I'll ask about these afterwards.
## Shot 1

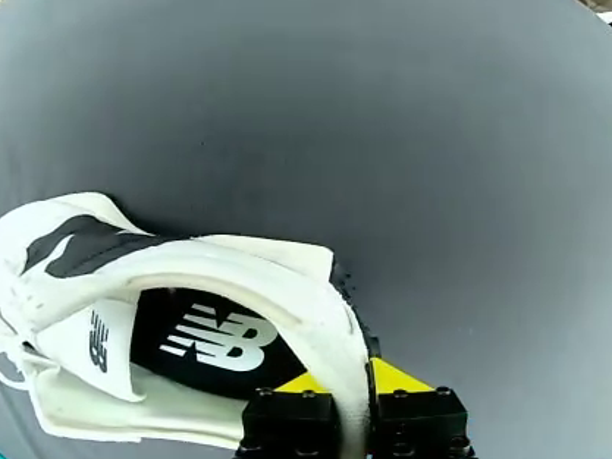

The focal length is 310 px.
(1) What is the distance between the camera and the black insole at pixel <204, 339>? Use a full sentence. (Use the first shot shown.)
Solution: Looking through the camera, the black insole at pixel <204, 339> is about 123 millimeters away.
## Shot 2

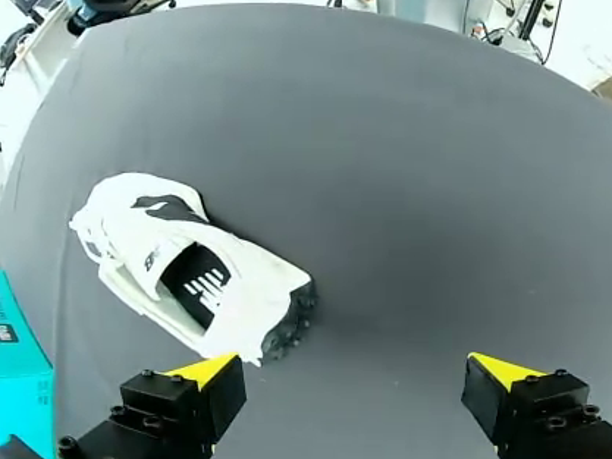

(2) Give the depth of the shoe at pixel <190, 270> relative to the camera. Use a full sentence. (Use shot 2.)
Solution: Seen from the camera, the shoe at pixel <190, 270> lies at a depth of 254 millimeters.
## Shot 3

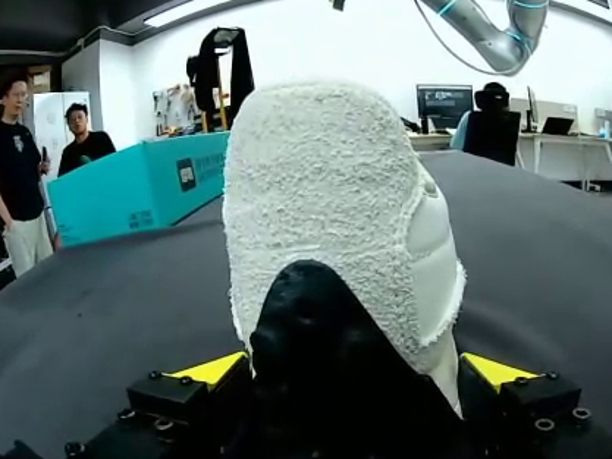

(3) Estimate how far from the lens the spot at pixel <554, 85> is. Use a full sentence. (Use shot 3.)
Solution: The range from the camera to the spot at pixel <554, 85> is 2453 millimeters.
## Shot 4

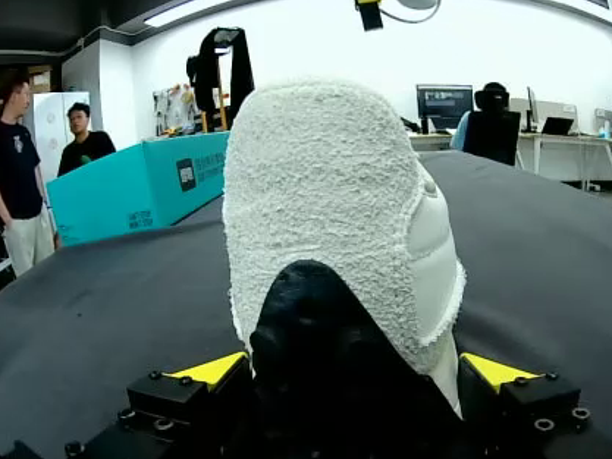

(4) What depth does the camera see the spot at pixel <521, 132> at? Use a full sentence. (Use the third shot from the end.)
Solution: The z-distance from the camera to the spot at pixel <521, 132> is 244 millimeters.
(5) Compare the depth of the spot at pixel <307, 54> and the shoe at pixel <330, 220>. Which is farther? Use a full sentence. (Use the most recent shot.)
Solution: Between the spot at pixel <307, 54> and the shoe at pixel <330, 220>, the object deeper in the scene is the spot at pixel <307, 54>.
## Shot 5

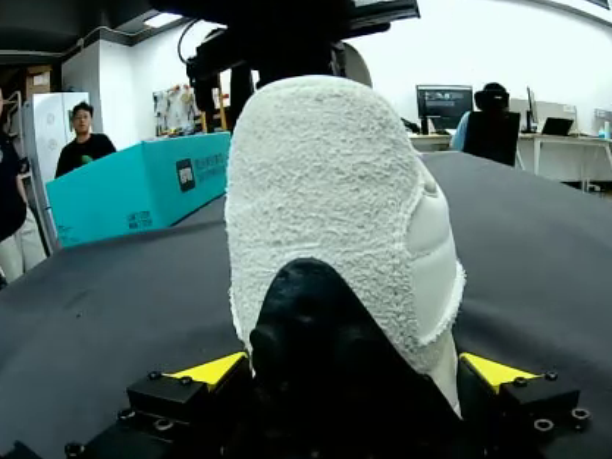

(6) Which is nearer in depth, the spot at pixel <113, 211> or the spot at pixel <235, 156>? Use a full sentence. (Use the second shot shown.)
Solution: Checking the spot at pixel <113, 211> against the spot at pixel <235, 156>, the one with less depth is the spot at pixel <113, 211>.
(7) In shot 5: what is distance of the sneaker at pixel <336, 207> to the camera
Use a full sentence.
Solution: The sneaker at pixel <336, 207> appears at a camera distance of 76 millimeters.
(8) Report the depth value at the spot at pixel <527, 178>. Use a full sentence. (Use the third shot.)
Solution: The camera sees the spot at pixel <527, 178> at a depth of 451 millimeters.
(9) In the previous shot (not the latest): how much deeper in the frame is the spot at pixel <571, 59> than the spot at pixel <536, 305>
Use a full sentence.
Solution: The depth gap between the spot at pixel <536, 305> and the farther spot at pixel <571, 59> is 2140 millimeters.
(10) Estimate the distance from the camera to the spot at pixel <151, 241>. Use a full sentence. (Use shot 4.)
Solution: From where the picture was taken, the spot at pixel <151, 241> is about 402 millimeters away.
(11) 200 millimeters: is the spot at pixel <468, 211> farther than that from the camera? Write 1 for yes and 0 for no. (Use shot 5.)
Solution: 1
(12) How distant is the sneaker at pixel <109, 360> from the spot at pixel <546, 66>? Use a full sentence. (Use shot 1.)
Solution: As the crow flies, the spot at pixel <546, 66> to the sneaker at pixel <109, 360> is 361 millimeters.
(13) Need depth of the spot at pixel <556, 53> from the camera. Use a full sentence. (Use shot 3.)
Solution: As far as I can tell, the spot at pixel <556, 53> is 2313 millimeters from the camera.
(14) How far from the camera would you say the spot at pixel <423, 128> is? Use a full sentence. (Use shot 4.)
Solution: From the lens, the spot at pixel <423, 128> is about 2772 millimeters away.
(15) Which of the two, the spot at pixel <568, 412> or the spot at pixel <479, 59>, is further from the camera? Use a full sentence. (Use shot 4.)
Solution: Measured from the camera, the farther of the spot at pixel <568, 412> and the spot at pixel <479, 59> is the spot at pixel <479, 59>.
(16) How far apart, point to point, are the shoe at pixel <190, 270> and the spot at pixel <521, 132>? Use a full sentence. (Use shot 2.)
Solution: The Euclidean distance from the shoe at pixel <190, 270> to the spot at pixel <521, 132> measures 340 millimeters.
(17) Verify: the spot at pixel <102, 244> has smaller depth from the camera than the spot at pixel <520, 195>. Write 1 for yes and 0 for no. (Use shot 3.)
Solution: 0
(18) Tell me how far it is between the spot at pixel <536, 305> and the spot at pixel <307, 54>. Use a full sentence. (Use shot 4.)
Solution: The spot at pixel <536, 305> and the spot at pixel <307, 54> sit about 3336 millimeters from each other.
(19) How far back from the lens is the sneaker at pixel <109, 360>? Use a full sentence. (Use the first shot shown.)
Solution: Along the camera's viewing axis, the sneaker at pixel <109, 360> is 94 millimeters out.
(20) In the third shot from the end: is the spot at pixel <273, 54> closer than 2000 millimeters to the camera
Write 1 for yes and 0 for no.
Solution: 0
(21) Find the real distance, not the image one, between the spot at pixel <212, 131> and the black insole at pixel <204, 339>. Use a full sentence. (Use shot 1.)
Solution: distance from the spot at pixel <212, 131> to the black insole at pixel <204, 339> is roughly 122 millimeters
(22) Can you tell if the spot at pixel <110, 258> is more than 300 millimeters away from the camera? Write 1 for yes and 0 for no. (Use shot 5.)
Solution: 1
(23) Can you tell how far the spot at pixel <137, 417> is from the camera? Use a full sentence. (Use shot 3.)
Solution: The spot at pixel <137, 417> is at a depth of 62 millimeters.
